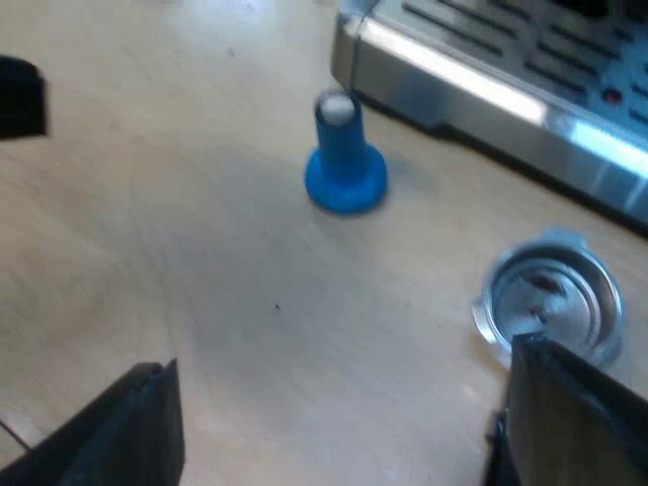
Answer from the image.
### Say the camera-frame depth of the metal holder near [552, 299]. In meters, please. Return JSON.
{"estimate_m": 0.295}

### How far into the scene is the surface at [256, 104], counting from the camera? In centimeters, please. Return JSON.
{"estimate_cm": 41.7}

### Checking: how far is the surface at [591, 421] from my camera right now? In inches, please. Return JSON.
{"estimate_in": 3.2}

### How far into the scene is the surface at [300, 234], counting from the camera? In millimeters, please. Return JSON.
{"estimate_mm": 374}

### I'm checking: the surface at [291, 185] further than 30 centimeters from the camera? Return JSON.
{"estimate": true}

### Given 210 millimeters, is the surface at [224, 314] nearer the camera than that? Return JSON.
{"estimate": false}

